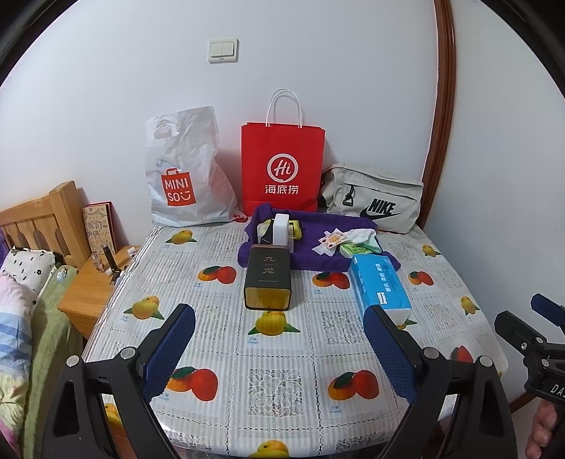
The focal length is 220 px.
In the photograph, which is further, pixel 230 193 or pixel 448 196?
pixel 448 196

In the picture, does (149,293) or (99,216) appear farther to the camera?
(99,216)

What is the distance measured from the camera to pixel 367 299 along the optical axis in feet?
1.180

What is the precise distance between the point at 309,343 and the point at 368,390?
12.8 centimetres

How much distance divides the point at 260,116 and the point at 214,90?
0.171 m

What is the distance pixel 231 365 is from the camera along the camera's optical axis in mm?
286

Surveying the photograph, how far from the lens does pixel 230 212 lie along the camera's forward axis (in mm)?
632

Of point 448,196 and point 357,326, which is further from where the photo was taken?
point 448,196

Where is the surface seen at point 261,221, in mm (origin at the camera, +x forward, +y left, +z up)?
(631, 60, 24)

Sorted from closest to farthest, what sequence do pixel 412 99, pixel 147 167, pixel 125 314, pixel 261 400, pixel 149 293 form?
pixel 261 400 → pixel 125 314 → pixel 149 293 → pixel 147 167 → pixel 412 99

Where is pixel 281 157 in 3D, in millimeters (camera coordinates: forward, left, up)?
(589, 2, 197)

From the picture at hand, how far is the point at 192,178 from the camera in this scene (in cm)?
50.1

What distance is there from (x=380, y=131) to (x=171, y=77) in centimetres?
72.5

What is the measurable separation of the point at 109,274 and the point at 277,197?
26.02 inches

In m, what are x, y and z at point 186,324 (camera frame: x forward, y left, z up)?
(0.094, 0.047, -0.045)

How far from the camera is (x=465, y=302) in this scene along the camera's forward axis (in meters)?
0.403

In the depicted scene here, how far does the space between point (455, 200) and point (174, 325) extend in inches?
35.84

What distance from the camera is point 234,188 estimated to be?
0.738 meters

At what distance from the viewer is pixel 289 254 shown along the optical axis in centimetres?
44.0

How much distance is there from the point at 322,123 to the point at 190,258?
0.566 m

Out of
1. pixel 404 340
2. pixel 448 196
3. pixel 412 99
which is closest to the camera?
pixel 404 340

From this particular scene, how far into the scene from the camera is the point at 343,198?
650mm

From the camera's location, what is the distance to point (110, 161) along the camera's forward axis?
0.614 m
